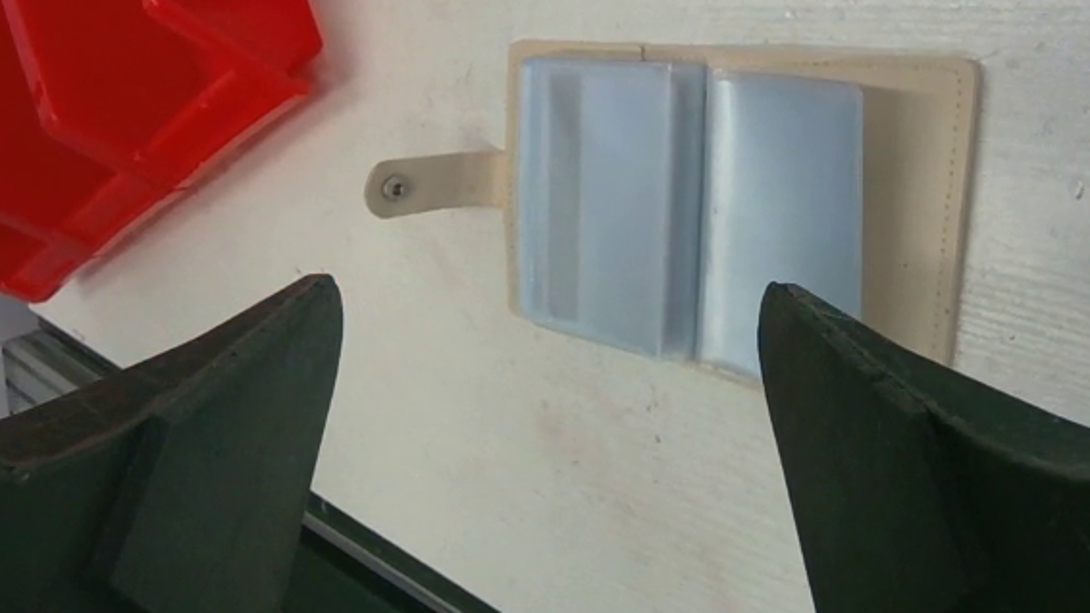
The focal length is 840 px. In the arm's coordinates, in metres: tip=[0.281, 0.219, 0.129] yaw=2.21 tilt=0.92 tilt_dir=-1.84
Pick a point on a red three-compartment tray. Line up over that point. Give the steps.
Red three-compartment tray: at (108, 39)
Where the gripper would land: (804, 197)
Offset right in the image ~ -0.345 m
Offset up in the image ~ 0.041 m
Image right, in the arm's axes = (cos(yaw), sin(yaw)) = (cos(2.21), sin(2.21)) = (-0.597, 0.803)
Image up, in the arm's axes = (-sin(yaw), cos(yaw)) = (-0.803, -0.597)
Move = offset right * image right + offset up * image up = -0.345 * (-0.597, 0.803) + 0.041 * (-0.803, -0.597) = (0.173, -0.302) m
New position = tip + move = (0.281, 0.219) + (0.173, -0.302) = (0.454, -0.083) m
Distance to move = sqrt(0.173**2 + (-0.302)**2) = 0.348 m
Already lined up (within 0.02 m)? 0.348 >= 0.02, so no
